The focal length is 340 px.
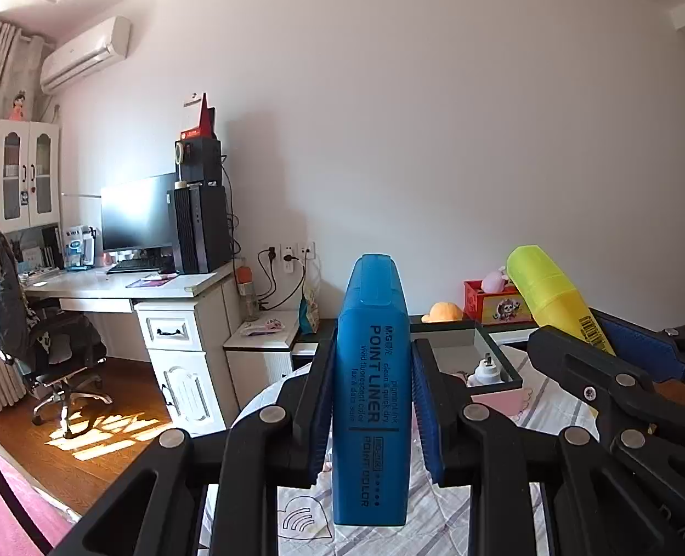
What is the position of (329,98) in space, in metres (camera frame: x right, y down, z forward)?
(-0.076, -0.858, 1.457)

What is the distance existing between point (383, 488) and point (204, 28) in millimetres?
2112

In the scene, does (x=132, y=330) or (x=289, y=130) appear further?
(x=132, y=330)

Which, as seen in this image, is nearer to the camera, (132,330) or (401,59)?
(401,59)

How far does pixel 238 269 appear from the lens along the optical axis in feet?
5.09

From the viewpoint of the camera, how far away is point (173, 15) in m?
1.37

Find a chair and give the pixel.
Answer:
(49, 340)

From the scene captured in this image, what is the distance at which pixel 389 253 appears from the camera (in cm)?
159.8

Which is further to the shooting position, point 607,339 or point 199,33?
point 199,33

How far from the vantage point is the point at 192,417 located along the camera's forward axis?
128.8cm

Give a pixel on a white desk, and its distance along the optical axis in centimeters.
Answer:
(162, 292), 115.5 centimeters

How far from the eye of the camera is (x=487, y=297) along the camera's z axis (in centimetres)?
140.0

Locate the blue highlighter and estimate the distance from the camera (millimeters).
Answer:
(373, 395), 99 millimeters

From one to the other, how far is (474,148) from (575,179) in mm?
615

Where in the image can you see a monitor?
(137, 215)

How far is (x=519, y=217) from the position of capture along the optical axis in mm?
1511

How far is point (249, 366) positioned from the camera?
1361mm

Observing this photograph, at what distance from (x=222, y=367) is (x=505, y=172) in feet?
5.22

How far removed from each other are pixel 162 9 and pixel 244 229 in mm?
1579

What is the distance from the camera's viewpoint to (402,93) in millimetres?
1426

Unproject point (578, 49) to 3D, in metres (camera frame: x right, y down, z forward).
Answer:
(1.339, -1.317, 1.246)
